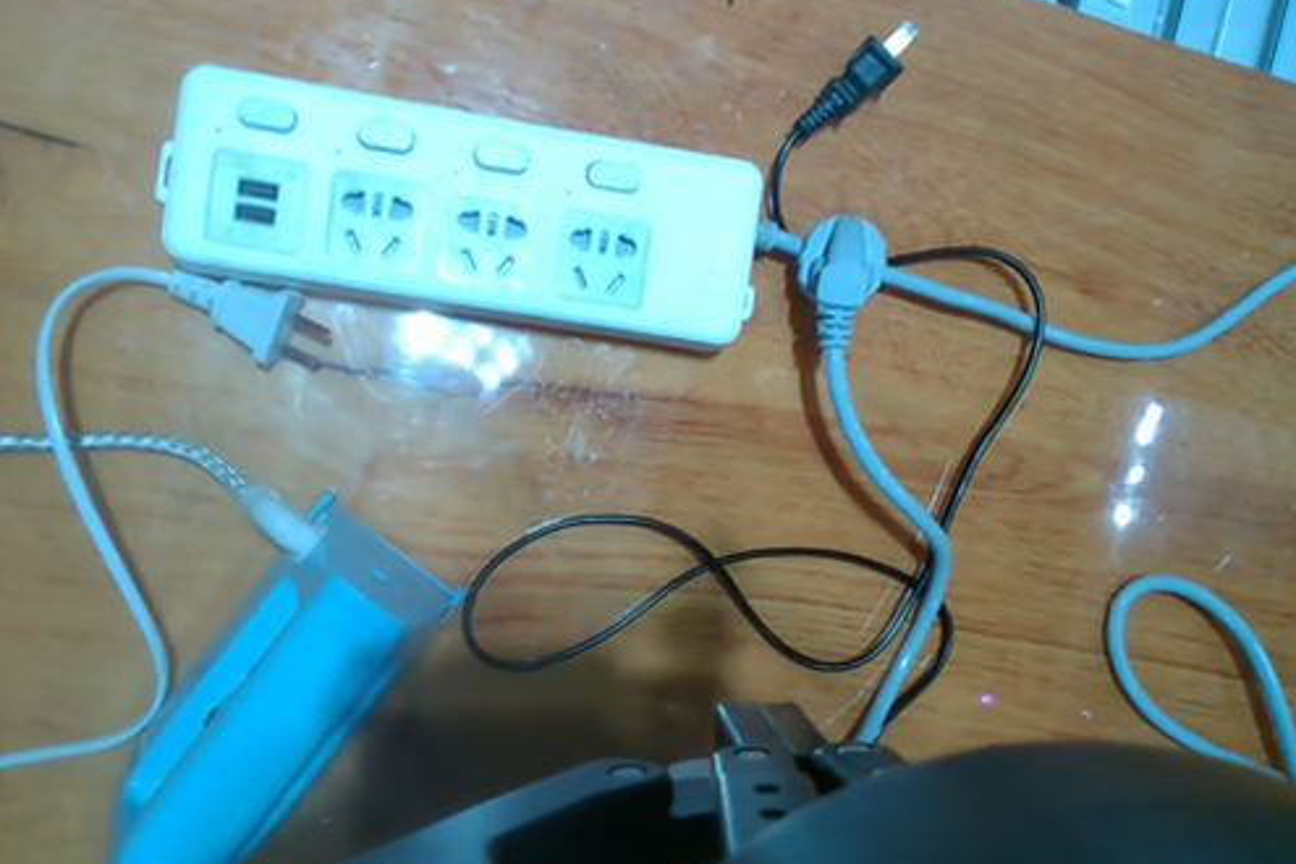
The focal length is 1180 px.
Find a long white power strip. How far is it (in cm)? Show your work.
Position in the image: (341, 192)
Opposite edges: (160, 162), (752, 260)
Span in the image = sqrt((752 - 160)^2 + (260 - 162)^2) = 600 px
Physical span: about 21.8 cm
Depth = focal length * physical span / span in the image = 1180 * 21.8 / 600 = 42.9 cm
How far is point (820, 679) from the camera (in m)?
0.488
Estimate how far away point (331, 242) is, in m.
0.430
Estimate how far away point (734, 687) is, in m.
0.483
